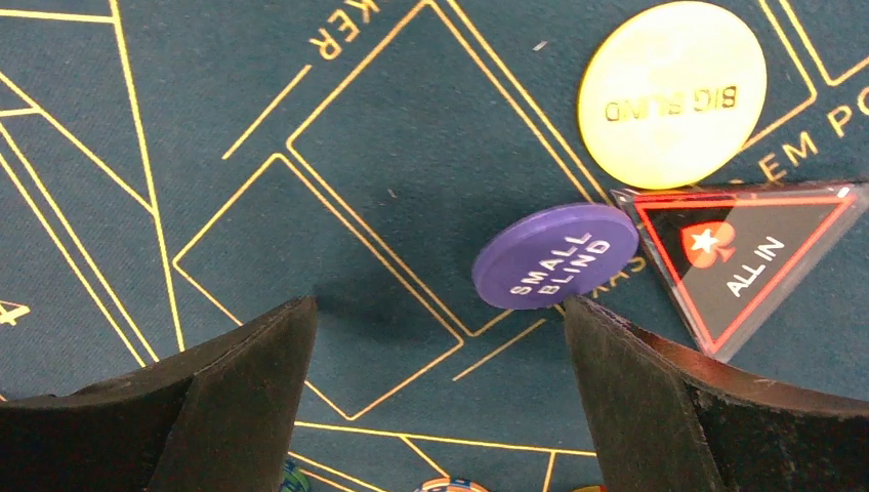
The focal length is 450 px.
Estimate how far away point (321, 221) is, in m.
0.145
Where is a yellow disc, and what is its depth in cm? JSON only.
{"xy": [671, 94], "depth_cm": 11.9}
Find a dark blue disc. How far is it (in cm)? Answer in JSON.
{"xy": [553, 254], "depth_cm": 12.8}
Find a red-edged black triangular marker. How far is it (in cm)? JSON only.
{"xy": [743, 256], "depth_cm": 13.0}
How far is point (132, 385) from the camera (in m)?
0.074
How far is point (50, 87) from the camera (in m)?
0.135
